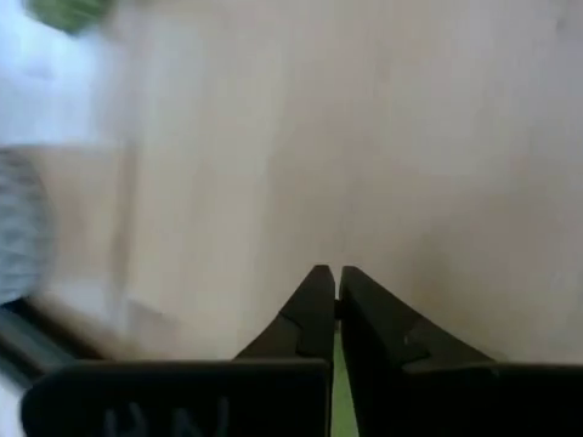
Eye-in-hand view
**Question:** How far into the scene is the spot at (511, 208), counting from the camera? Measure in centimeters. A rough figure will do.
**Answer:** about 14 cm

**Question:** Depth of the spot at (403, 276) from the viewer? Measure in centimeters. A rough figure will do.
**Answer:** about 17 cm

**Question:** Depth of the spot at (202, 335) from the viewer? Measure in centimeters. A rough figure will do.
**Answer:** about 23 cm

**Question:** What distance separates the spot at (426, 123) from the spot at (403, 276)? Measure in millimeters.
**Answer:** about 64 mm

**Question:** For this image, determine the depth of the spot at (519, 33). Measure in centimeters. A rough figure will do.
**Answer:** about 14 cm

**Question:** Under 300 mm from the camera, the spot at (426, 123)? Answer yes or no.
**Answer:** yes

